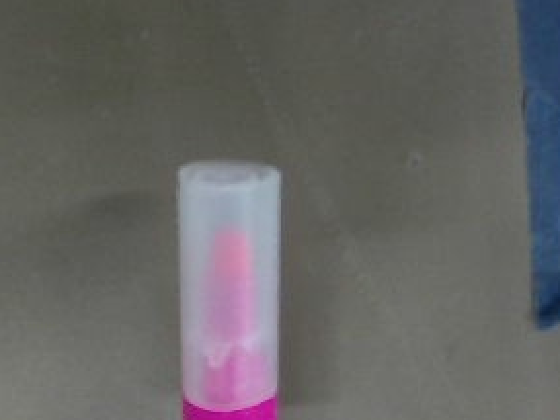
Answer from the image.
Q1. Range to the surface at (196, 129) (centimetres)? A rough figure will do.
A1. The surface at (196, 129) sits about 16 centimetres away.

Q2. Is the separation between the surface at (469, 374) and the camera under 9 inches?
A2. Yes.

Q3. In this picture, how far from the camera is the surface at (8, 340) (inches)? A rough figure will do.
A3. That's 7 inches.

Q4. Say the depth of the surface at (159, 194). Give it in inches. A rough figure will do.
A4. 6 inches, roughly.

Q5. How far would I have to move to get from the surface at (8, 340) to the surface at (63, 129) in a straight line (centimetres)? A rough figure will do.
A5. Around 4 centimetres.

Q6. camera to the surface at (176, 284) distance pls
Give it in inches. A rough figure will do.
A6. Its depth is about 7 inches.

